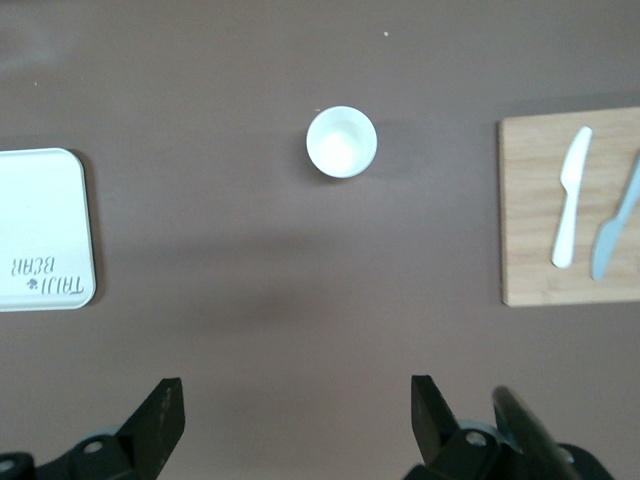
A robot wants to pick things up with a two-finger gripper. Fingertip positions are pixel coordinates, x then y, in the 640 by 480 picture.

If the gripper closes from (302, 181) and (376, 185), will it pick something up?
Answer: No

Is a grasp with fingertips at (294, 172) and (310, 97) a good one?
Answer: No

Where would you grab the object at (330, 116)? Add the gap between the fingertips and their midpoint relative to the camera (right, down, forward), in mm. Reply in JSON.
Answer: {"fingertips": [[303, 149], [380, 141]], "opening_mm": 90, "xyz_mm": [22, -111, 448]}

